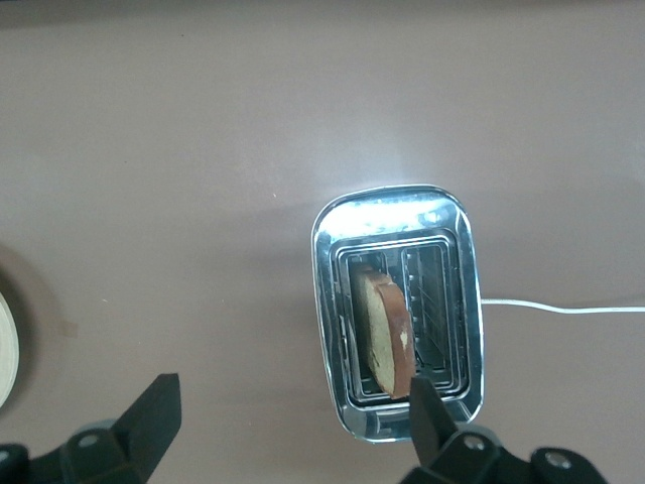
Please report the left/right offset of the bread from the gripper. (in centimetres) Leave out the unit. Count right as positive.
+6.2
